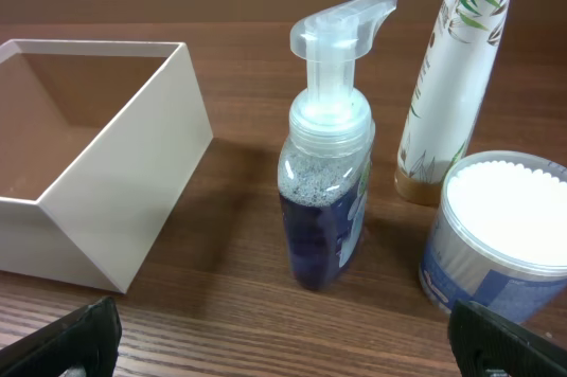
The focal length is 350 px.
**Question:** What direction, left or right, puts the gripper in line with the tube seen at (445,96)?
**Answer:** right

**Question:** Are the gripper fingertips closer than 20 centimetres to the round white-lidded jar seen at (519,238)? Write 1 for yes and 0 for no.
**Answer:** 1

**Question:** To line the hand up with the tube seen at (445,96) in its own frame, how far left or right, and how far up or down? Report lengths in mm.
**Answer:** 93 millimetres to the right; 35 millimetres up

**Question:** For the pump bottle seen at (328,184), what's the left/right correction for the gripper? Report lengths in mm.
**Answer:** 16 millimetres to the right

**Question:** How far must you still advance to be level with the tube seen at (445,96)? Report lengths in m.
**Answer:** 0.145 metres

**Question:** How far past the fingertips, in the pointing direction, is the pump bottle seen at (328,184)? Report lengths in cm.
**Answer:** 8.3 centimetres

